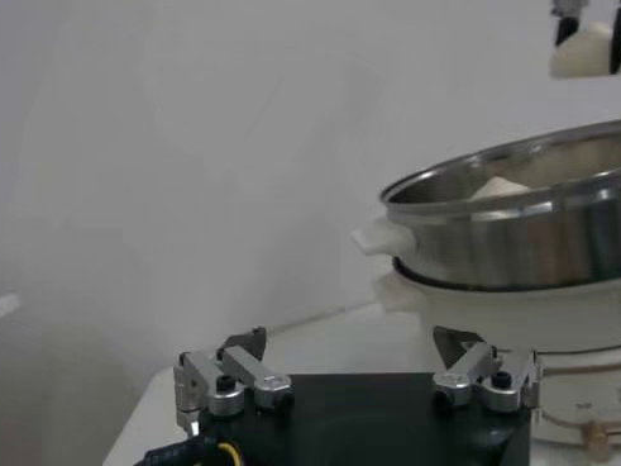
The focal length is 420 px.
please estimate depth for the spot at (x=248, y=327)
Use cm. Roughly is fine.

73

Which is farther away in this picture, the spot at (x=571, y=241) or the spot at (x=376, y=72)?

spot at (x=376, y=72)

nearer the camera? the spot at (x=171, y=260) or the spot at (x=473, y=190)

spot at (x=473, y=190)

